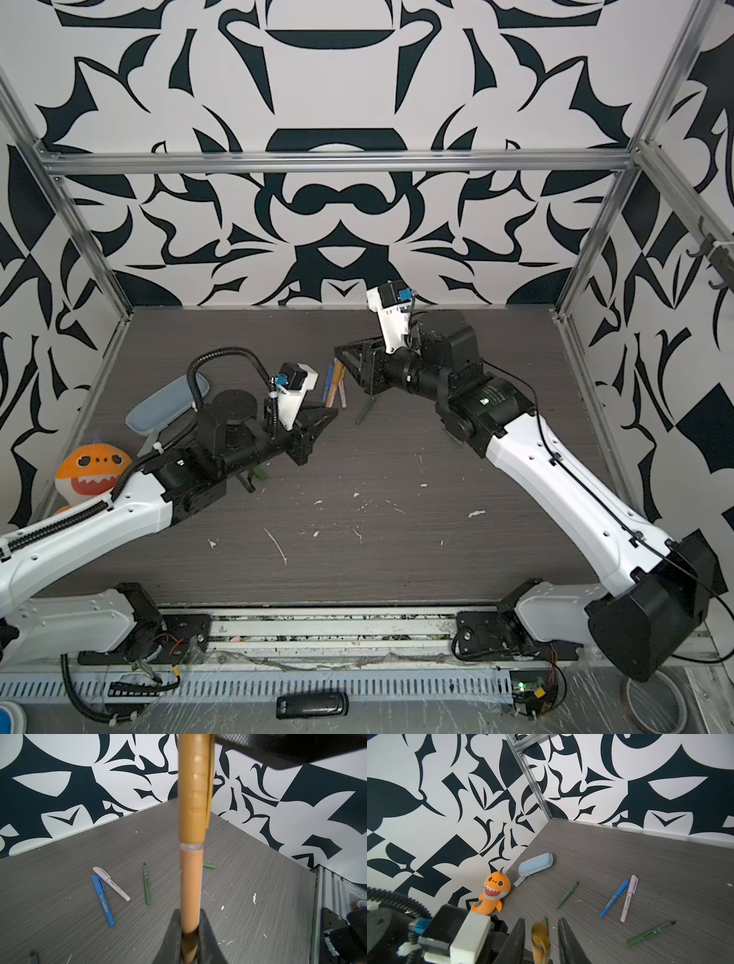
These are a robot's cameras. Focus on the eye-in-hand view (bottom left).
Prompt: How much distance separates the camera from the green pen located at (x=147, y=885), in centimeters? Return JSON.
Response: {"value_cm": 35.0}

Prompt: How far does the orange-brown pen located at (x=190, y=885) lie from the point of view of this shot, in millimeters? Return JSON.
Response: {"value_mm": 65}

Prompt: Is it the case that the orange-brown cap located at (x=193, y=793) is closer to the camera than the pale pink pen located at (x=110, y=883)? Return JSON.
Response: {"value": true}

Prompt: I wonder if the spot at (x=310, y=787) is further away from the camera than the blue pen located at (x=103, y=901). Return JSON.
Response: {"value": true}

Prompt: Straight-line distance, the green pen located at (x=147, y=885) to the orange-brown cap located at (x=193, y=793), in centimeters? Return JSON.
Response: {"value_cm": 34.0}

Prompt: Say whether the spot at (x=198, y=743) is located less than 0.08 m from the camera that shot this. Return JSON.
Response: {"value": true}

